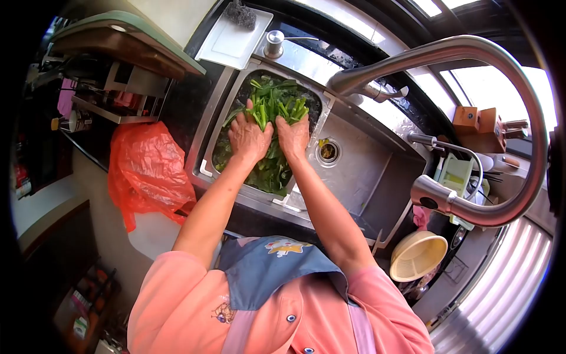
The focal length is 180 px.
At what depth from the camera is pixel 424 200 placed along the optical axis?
0.224m

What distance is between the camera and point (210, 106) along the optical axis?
39.9 cm

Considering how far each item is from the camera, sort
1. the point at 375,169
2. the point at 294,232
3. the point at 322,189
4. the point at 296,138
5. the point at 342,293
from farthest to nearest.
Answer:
the point at 375,169 > the point at 294,232 > the point at 296,138 > the point at 322,189 > the point at 342,293

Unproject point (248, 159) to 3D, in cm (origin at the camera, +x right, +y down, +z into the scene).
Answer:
(-8.4, -2.7, 39.2)

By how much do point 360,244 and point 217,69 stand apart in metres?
0.505

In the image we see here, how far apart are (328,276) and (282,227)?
24.2 cm

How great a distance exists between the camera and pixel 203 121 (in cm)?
40.8

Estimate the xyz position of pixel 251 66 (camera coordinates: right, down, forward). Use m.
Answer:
(-0.093, -0.278, 0.412)

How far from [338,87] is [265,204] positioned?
0.371m

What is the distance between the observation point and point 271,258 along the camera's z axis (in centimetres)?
33.5

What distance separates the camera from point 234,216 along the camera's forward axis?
0.489m

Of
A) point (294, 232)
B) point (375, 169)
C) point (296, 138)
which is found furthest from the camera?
point (375, 169)

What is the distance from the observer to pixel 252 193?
0.506m

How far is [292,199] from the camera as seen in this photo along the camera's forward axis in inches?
23.20

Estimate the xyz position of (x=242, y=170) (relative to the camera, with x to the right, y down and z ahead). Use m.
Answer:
(-0.095, -0.003, 0.386)

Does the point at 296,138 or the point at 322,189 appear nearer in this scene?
the point at 322,189

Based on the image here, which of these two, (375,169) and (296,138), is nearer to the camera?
(296,138)

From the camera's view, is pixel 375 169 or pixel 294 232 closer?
pixel 294 232

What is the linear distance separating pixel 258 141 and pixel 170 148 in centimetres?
21.0

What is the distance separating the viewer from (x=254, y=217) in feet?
1.601

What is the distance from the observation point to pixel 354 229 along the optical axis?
1.076 feet

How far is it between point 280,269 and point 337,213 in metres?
0.153

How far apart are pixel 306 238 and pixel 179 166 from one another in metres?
0.403
